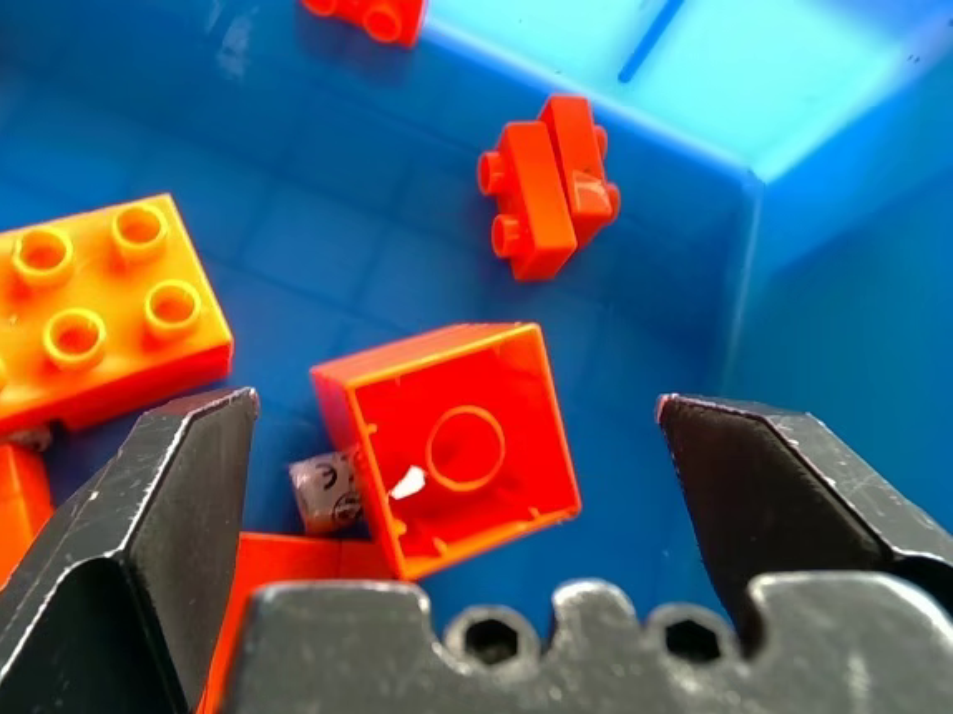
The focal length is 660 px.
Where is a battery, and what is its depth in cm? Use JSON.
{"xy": [324, 492], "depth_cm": 12.4}
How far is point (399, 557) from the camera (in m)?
0.10
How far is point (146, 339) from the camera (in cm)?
11.1
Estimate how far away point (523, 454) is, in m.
0.12
